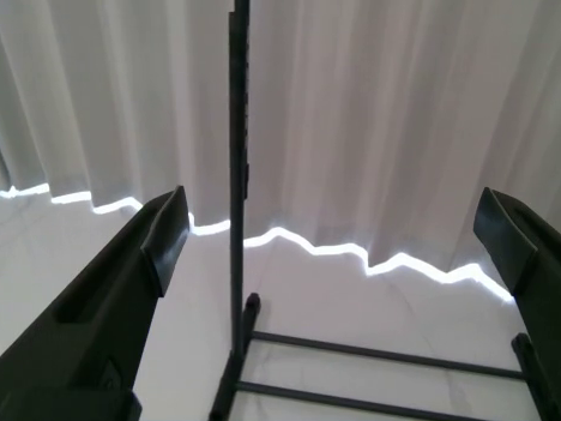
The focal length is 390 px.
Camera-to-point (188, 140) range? 49.2 inches
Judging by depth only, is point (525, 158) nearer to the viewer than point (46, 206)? Yes
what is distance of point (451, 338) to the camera 39.3 inches
